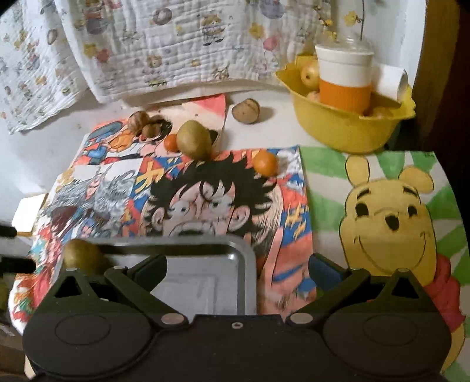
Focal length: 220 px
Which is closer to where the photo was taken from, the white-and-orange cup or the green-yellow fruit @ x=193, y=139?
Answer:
Pretty sure it's the white-and-orange cup.
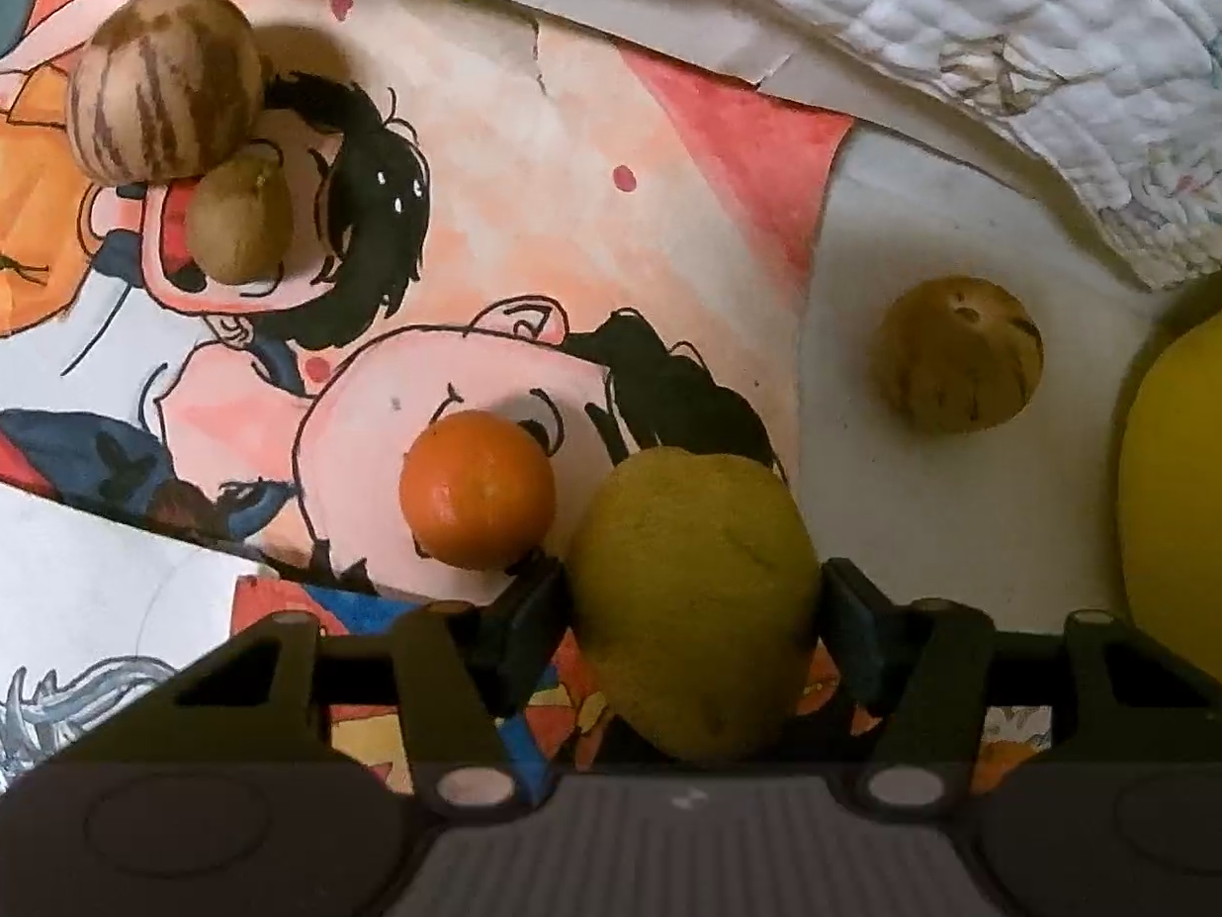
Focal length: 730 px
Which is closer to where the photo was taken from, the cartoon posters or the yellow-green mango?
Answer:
Pretty sure it's the yellow-green mango.
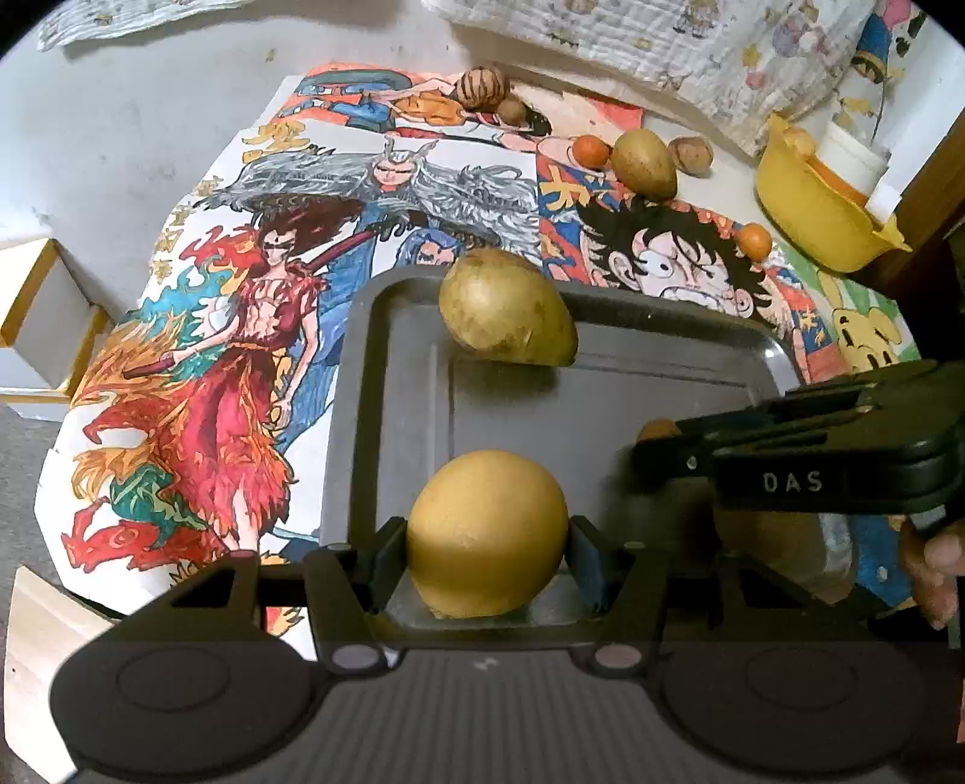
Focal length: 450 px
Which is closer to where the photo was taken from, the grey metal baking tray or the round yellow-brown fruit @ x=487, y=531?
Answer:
Pretty sure it's the round yellow-brown fruit.
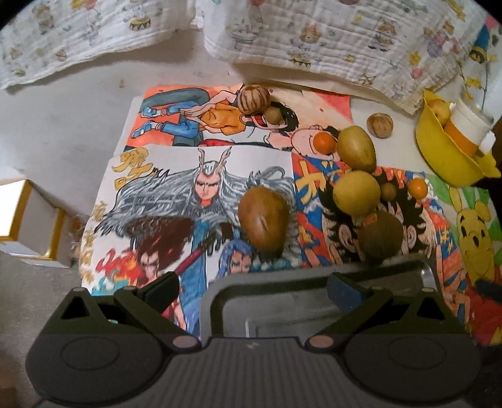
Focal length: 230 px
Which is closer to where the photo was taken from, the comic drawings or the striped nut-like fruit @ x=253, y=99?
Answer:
Pretty sure it's the comic drawings.
